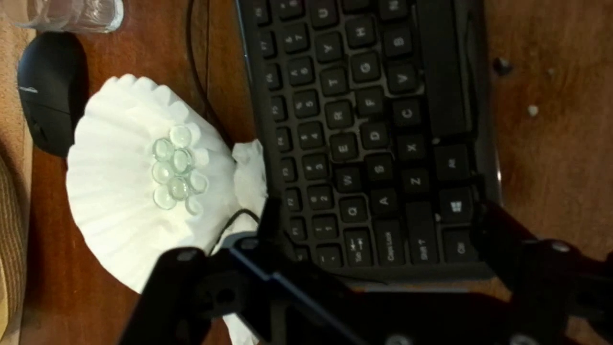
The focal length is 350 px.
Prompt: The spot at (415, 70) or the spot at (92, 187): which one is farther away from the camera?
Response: The spot at (92, 187)

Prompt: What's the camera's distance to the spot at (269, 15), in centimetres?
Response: About 20.7cm

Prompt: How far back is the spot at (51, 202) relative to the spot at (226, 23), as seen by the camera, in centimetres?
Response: About 10.1cm

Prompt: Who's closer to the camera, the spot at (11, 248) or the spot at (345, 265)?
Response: The spot at (345, 265)

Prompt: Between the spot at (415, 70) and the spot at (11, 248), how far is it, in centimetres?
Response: About 38.2cm

